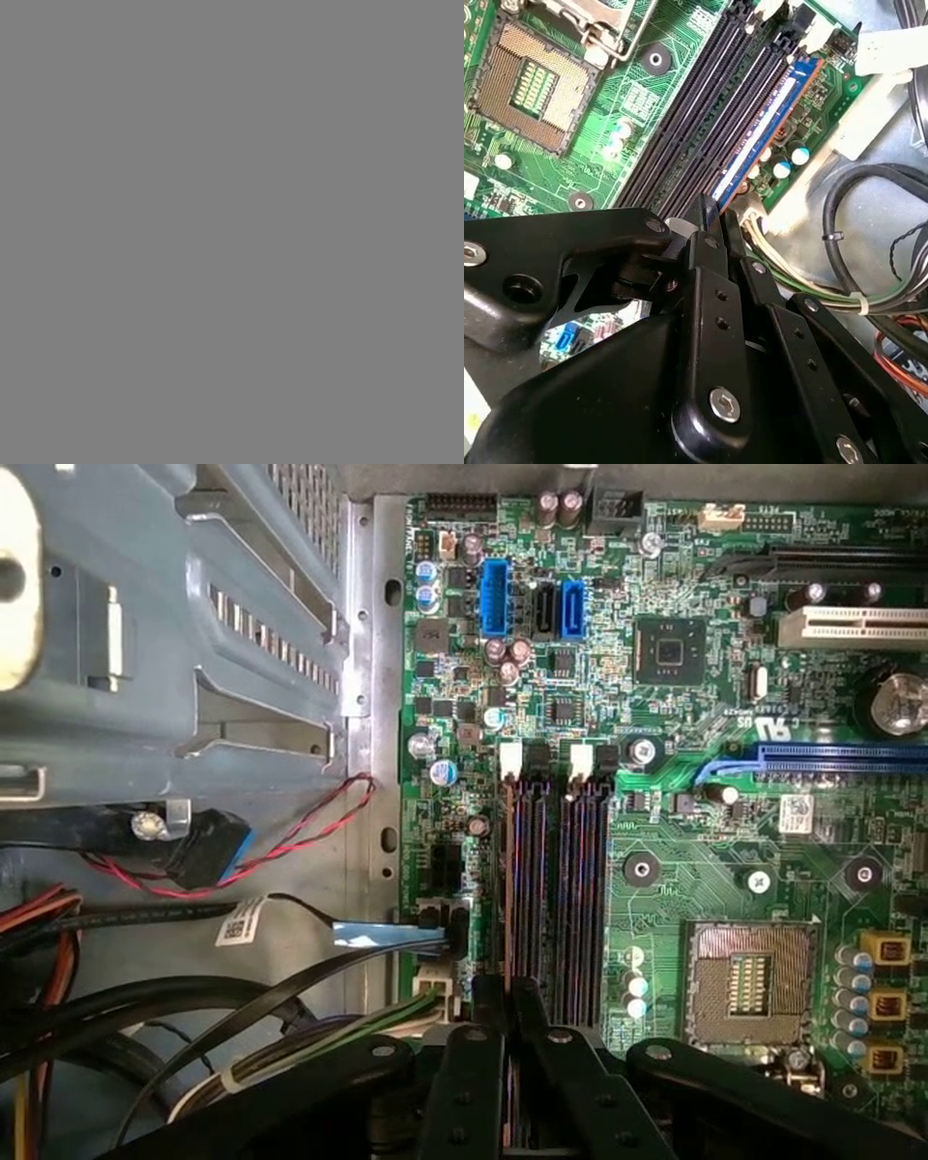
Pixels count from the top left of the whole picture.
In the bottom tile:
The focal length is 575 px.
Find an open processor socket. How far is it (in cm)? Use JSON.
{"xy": [747, 979], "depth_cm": 19.1}
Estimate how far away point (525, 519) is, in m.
0.181
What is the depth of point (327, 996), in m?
0.200
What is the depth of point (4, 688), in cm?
4.5
